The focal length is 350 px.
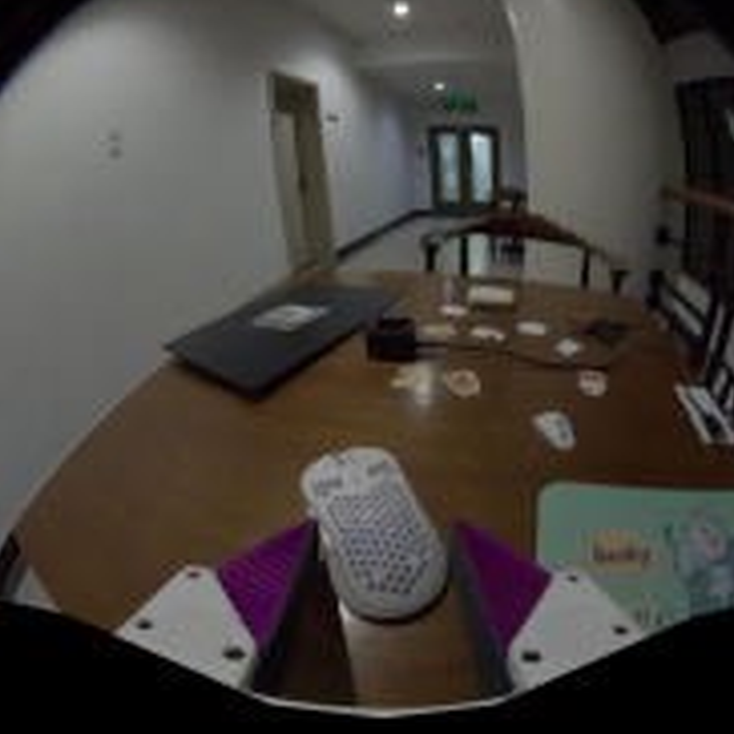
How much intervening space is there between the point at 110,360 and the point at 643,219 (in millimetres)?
2578

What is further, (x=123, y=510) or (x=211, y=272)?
(x=211, y=272)

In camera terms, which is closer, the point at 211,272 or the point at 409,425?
the point at 409,425

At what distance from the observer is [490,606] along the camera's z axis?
88 millimetres

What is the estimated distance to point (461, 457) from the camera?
250 millimetres

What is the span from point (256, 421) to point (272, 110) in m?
3.061

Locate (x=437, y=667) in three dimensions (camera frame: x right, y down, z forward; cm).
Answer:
(3.3, 14.5, 12.2)

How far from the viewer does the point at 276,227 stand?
280.2 cm

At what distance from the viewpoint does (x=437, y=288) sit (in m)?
0.580

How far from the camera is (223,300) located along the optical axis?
7.784 feet

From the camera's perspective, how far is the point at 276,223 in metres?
2.778

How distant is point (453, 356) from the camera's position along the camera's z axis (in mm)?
377

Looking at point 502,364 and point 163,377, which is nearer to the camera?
point 502,364

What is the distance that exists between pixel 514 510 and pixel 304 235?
3.852 meters

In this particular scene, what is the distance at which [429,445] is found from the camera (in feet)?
0.870

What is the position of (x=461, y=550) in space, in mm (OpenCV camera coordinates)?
(40, 78, 133)

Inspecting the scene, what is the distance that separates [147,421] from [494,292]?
0.494m
